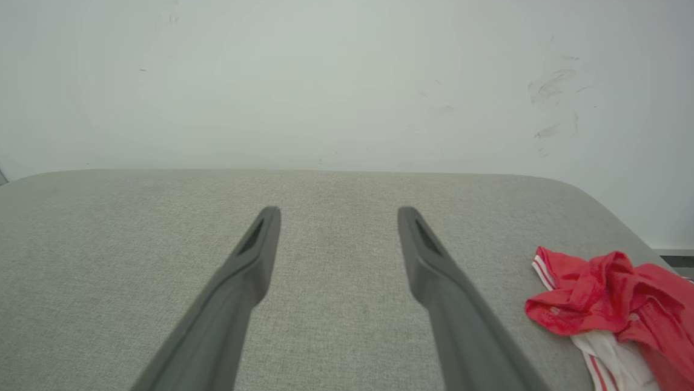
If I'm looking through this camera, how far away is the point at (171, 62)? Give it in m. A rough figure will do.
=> 0.61 m
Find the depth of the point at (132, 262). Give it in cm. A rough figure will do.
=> 32 cm
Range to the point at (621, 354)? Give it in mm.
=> 218 mm
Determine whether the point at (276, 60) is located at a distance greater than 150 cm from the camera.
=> no
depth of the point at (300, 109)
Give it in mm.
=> 636 mm
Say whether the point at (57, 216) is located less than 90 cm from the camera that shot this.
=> yes
